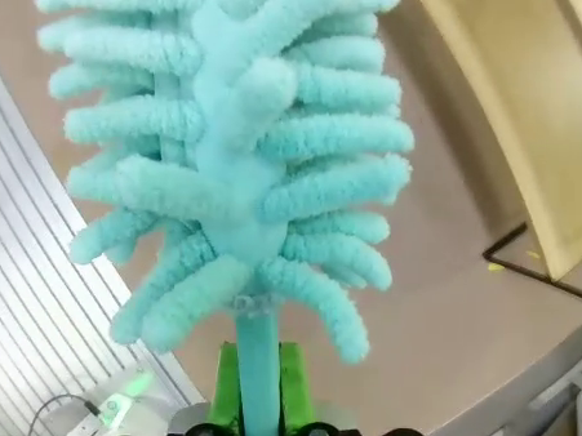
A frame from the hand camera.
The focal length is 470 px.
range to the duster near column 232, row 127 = 3.4 inches
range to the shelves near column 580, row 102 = 17.0 inches
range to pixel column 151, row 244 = 22.0 inches
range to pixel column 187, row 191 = 3.5 inches
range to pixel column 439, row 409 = 24.9 inches
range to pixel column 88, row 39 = 3.4 inches
